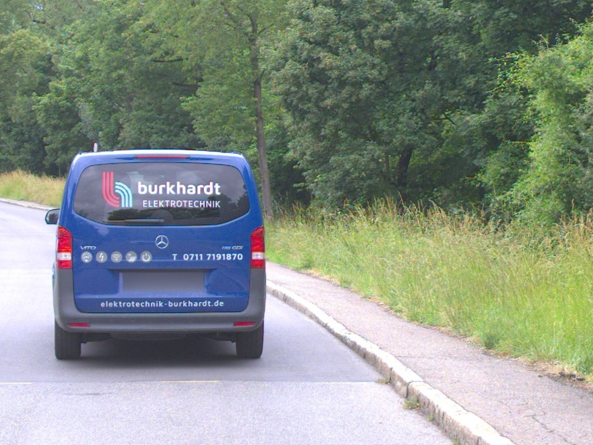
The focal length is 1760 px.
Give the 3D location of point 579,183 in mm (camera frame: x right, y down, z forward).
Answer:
(3933, -534, 24494)

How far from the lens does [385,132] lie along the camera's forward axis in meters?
42.7

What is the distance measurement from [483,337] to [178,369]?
400cm

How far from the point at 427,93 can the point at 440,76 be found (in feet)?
2.16

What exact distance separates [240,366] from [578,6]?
23.9 metres

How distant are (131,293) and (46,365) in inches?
44.5

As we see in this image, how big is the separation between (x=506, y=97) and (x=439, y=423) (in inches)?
1048

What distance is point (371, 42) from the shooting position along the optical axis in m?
40.4

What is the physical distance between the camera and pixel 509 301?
17011 mm

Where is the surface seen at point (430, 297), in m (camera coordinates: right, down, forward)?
(1.57, 0.87, 20.64)

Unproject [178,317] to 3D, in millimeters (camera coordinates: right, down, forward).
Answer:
(-967, 777, 14451)

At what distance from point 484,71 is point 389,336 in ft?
75.9

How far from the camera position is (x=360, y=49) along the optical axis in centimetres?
4061

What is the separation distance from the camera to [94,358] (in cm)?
1544

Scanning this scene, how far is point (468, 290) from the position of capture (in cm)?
1859

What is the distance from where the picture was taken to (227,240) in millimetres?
14511

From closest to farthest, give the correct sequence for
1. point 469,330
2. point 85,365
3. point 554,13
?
point 85,365 < point 469,330 < point 554,13

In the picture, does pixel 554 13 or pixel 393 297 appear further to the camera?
pixel 554 13

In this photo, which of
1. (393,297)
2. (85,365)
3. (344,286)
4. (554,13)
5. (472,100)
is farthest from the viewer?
(472,100)

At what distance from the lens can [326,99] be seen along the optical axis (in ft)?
136

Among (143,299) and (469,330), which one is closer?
(143,299)

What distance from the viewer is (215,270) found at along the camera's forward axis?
14550 mm

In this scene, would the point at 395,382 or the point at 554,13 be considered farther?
the point at 554,13
